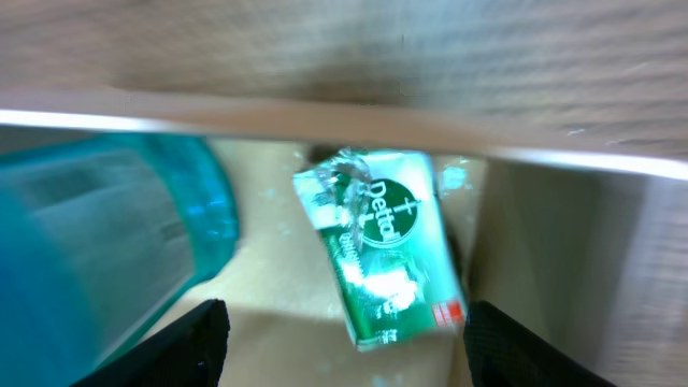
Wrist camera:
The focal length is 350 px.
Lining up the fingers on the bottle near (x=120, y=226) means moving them 0.071m left and 0.015m up.
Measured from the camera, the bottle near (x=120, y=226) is 0.111m away.
